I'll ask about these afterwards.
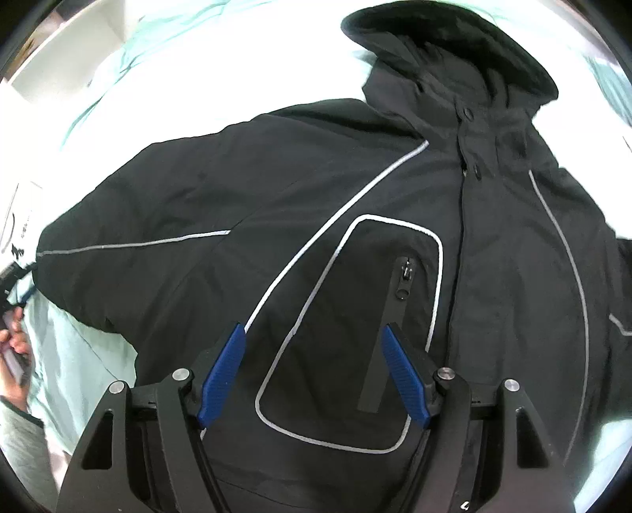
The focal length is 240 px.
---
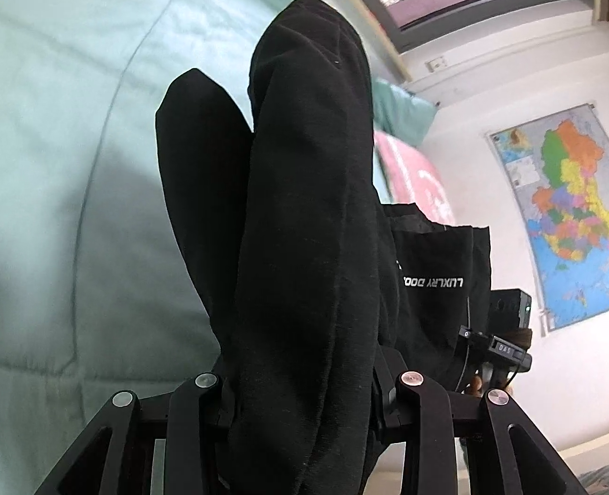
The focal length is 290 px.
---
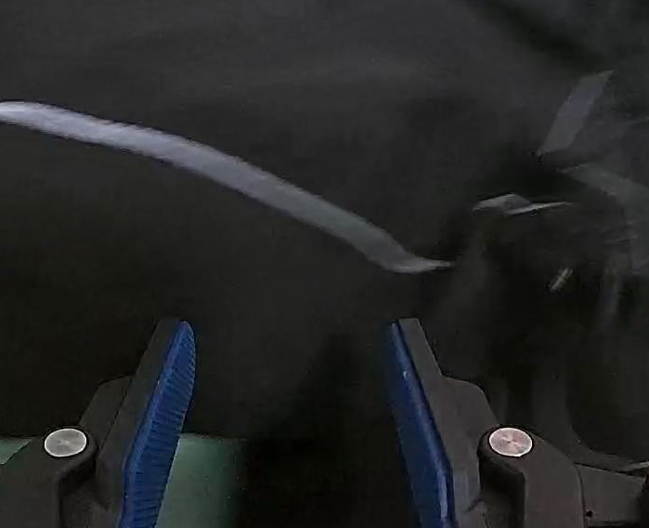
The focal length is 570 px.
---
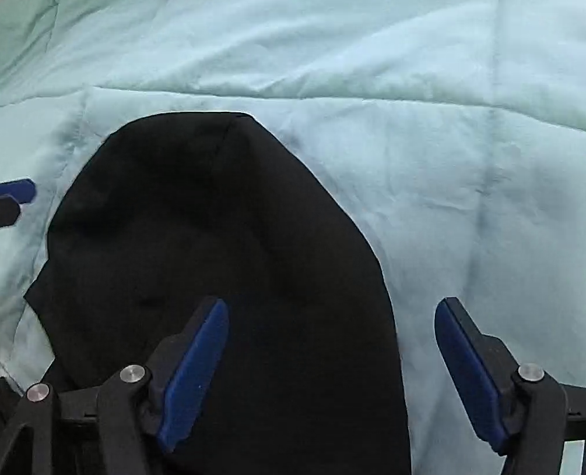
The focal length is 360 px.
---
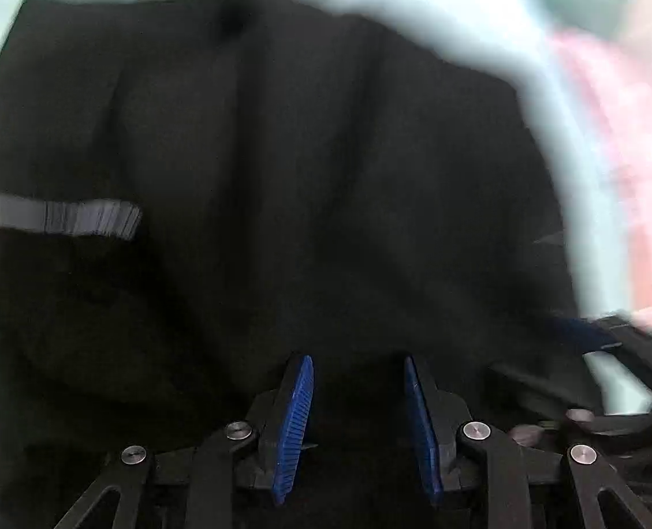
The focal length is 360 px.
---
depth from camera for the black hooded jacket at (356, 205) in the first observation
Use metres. 0.179
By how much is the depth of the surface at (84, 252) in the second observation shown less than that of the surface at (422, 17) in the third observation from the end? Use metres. 0.068
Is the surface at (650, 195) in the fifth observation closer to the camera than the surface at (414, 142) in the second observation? yes
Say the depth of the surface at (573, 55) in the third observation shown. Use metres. 0.321
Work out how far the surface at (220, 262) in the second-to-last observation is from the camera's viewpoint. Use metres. 0.194
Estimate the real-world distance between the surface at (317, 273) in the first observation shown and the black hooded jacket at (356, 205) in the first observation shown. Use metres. 0.059
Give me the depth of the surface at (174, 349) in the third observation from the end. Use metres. 0.104
